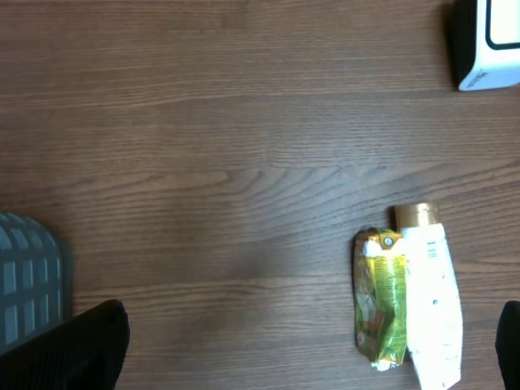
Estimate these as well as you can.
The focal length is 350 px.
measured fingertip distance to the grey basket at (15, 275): 30 cm
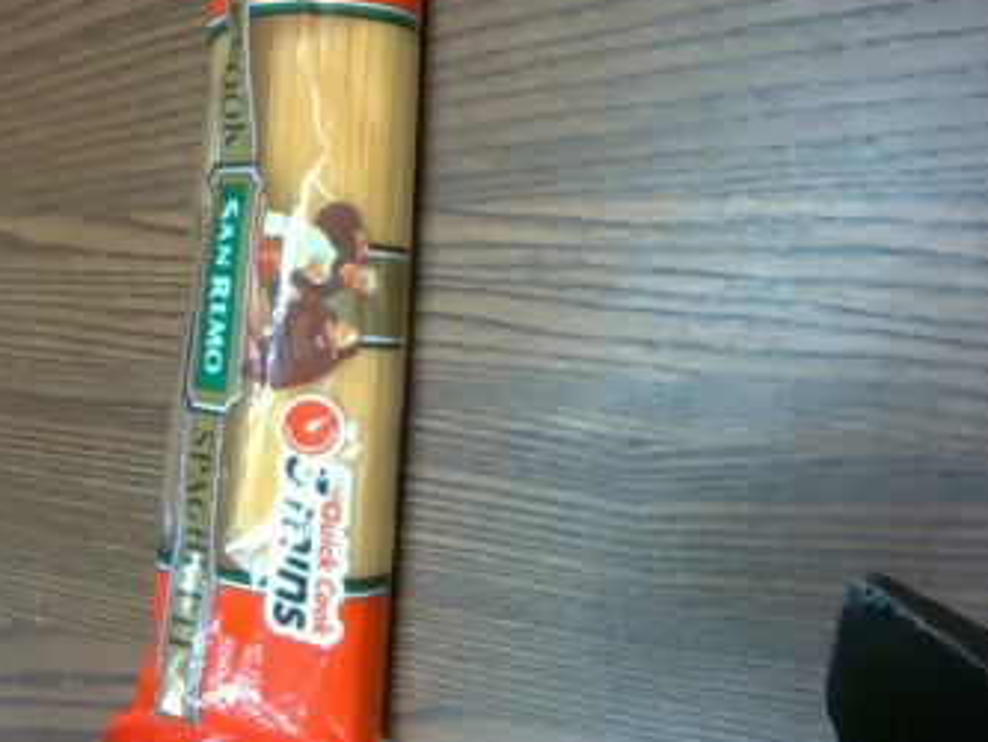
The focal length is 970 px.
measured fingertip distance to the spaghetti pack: 22 cm
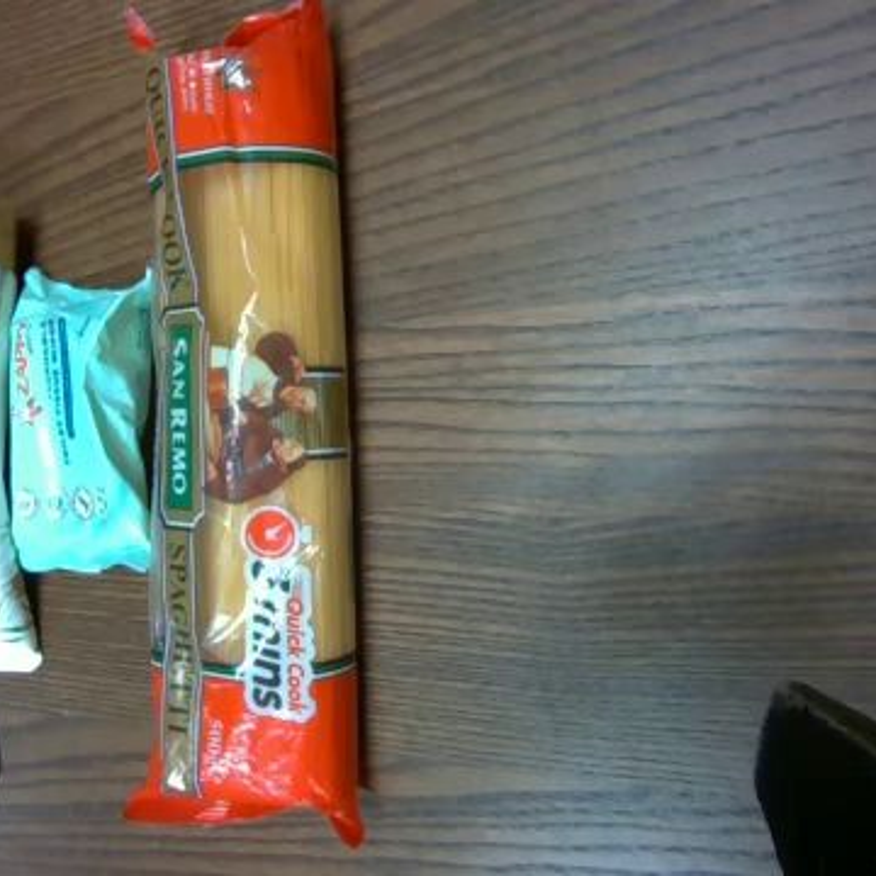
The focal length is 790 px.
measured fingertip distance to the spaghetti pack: 19 cm
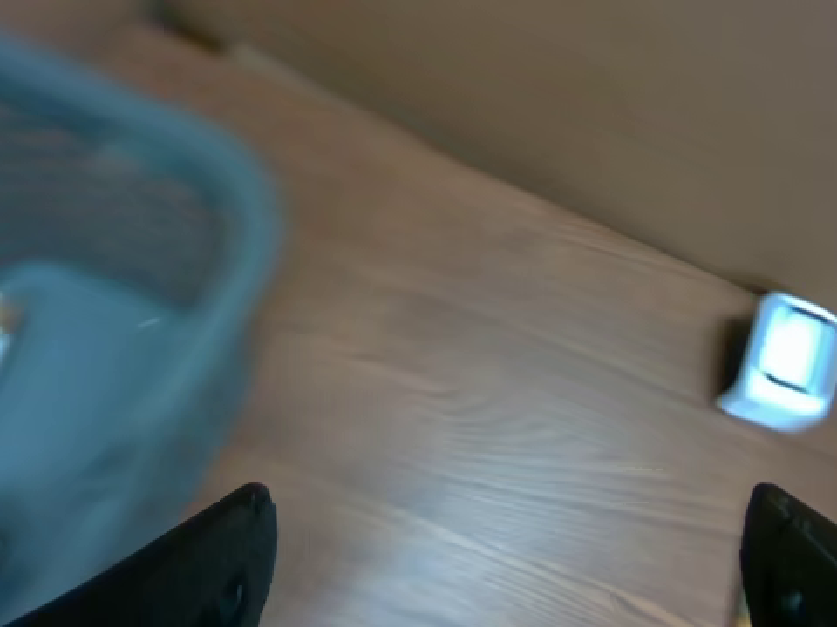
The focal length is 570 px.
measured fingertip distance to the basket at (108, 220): 41 cm
